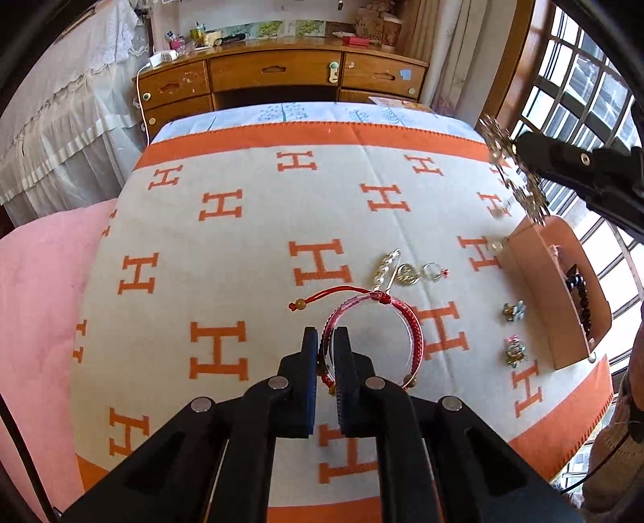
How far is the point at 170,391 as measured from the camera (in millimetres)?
143

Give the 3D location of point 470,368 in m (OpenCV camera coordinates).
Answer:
(0.122, 0.078, 0.164)

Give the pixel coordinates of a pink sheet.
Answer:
(40,289)

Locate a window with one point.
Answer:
(584, 104)

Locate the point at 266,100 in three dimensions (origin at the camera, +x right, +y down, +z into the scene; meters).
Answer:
(-0.214, -0.678, 0.787)

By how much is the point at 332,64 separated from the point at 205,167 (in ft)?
2.518

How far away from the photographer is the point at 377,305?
0.622 feet

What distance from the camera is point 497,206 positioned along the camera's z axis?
0.272 metres

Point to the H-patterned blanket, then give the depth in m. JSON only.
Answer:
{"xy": [225, 241], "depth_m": 0.213}

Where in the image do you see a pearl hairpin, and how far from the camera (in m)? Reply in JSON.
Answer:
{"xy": [387, 266], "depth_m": 0.205}

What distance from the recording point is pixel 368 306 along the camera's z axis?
189mm

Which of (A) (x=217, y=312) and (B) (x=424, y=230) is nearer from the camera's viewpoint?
(A) (x=217, y=312)

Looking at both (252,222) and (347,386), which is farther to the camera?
(252,222)

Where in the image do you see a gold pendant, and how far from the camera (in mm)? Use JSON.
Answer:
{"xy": [407, 274], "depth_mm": 204}

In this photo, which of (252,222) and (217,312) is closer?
(217,312)

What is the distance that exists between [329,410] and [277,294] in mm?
95

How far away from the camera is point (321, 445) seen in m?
0.135

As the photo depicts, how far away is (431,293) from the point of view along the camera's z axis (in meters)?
0.198

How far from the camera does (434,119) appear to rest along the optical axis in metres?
0.409

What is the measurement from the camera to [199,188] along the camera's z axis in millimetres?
249

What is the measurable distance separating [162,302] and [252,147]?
231mm

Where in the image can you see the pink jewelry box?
[539, 289]

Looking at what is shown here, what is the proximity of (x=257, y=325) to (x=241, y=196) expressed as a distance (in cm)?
14.1
